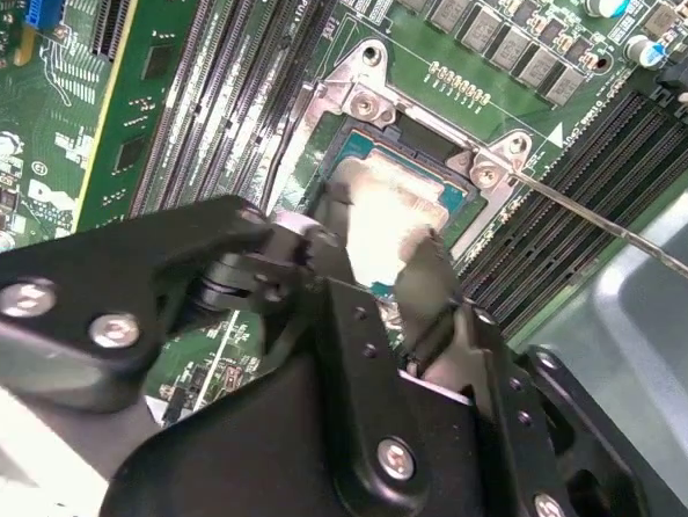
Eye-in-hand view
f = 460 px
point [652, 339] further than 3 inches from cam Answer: Yep.
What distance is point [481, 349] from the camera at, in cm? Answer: About 10.3 centimeters.
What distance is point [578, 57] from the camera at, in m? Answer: About 0.135 meters.
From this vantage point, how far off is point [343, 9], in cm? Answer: About 13.0 centimeters.
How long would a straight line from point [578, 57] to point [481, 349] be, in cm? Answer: About 9.5 centimeters.
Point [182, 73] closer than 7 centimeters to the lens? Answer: Nope.
